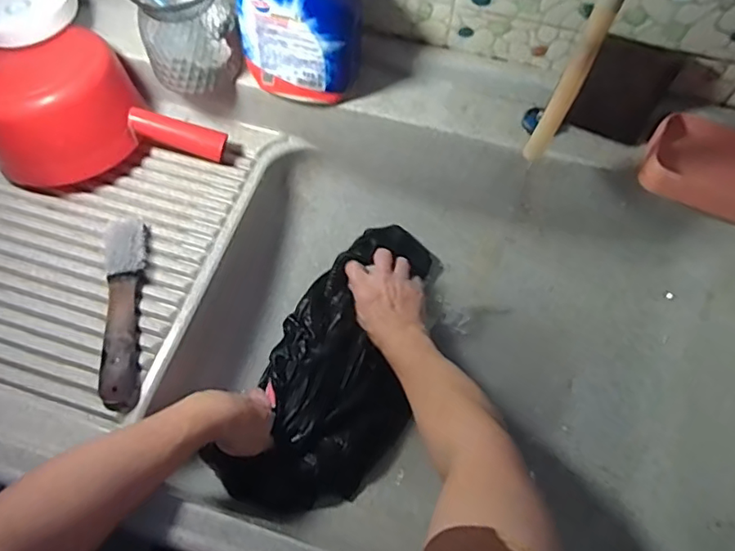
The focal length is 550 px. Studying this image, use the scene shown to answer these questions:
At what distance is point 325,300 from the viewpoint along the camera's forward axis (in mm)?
709

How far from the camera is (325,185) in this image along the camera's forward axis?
74.2 centimetres

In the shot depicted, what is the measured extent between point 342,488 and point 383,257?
0.278 m

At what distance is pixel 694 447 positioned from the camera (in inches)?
23.46

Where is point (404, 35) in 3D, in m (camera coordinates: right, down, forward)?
(0.041, -0.273, 0.634)

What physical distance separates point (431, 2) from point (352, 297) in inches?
13.60

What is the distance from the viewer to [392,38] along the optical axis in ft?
2.089

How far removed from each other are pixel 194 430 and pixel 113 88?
15.45 inches

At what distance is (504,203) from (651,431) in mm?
311

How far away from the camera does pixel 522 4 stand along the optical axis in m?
0.566

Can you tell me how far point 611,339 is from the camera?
703mm

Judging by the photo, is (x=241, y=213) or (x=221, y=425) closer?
(x=221, y=425)

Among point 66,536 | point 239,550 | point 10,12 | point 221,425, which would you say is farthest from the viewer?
point 10,12

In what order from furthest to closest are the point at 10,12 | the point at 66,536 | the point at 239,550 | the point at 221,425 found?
the point at 10,12, the point at 221,425, the point at 239,550, the point at 66,536

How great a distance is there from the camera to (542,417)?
0.695 meters

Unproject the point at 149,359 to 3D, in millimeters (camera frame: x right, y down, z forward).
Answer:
(-220, 84, 547)

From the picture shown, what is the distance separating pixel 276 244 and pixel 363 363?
7.61 inches

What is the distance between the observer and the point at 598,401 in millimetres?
685

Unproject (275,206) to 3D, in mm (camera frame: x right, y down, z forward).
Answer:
(-120, -91, 721)

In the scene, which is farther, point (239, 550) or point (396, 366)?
point (396, 366)

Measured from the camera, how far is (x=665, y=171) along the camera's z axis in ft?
1.882

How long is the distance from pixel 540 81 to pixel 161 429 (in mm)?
530

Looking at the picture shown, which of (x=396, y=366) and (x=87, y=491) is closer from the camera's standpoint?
(x=87, y=491)
